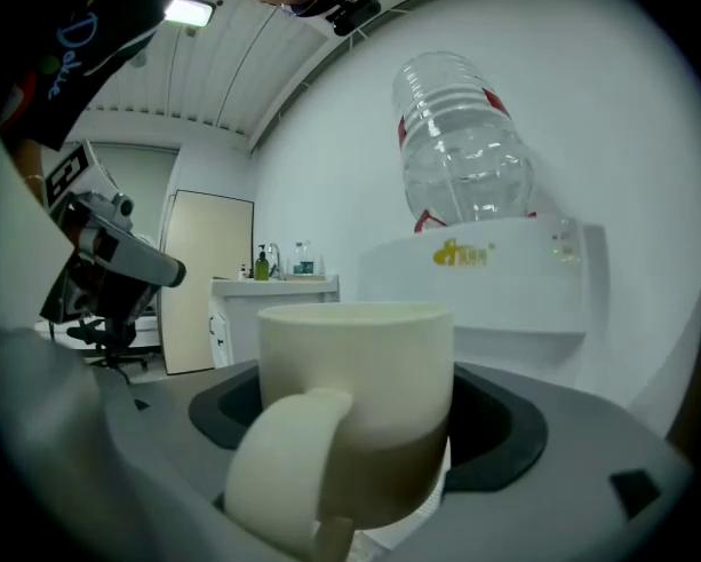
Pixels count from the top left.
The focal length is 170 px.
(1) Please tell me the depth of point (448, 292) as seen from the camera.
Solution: about 0.171 m
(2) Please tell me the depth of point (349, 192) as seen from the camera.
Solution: about 0.737 m
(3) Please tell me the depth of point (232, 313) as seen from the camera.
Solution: about 0.512 m
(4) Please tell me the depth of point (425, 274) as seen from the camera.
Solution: about 0.190 m
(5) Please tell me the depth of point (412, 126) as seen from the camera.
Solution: about 0.234 m
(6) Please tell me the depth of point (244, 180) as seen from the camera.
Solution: about 1.837 m
